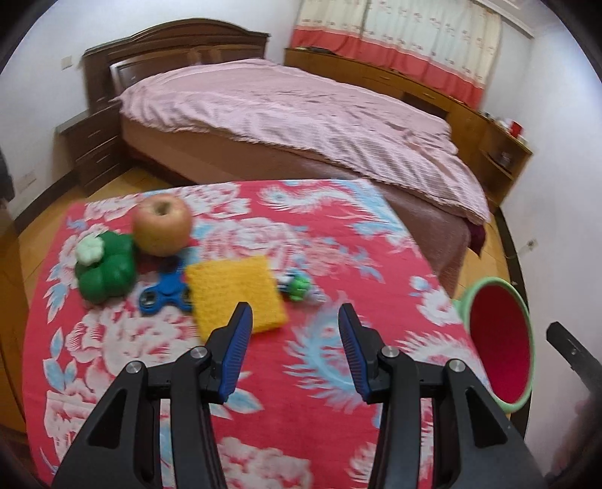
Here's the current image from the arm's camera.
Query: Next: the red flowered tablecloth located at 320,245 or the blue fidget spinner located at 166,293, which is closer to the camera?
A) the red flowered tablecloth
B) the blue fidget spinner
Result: B)
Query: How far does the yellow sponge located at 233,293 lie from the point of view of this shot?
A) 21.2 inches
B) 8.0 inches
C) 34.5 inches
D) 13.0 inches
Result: B)
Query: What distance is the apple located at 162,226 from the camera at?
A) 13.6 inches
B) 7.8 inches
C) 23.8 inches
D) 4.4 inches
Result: B)
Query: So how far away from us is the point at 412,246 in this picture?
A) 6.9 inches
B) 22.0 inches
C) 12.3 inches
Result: C)
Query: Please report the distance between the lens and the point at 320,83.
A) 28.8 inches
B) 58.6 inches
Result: B)
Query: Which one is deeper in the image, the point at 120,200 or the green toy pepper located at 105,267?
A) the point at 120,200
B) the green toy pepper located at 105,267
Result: A)
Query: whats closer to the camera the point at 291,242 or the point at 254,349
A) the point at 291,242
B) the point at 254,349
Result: B)
